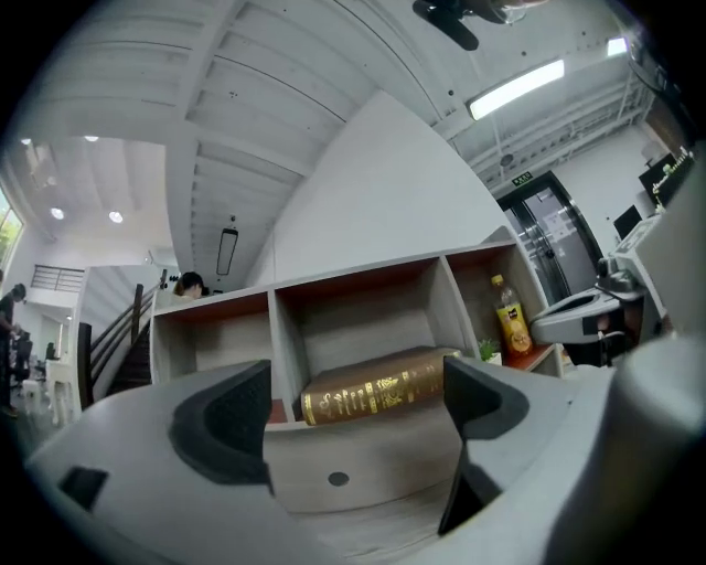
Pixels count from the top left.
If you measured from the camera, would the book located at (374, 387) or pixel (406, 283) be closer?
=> the book located at (374, 387)
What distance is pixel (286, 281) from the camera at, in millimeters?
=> 262mm
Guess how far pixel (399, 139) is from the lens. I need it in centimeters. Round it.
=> 75cm
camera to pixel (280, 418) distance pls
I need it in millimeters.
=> 202mm
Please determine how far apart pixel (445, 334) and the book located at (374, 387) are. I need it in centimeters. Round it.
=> 21cm
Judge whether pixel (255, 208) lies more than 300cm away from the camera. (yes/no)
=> no
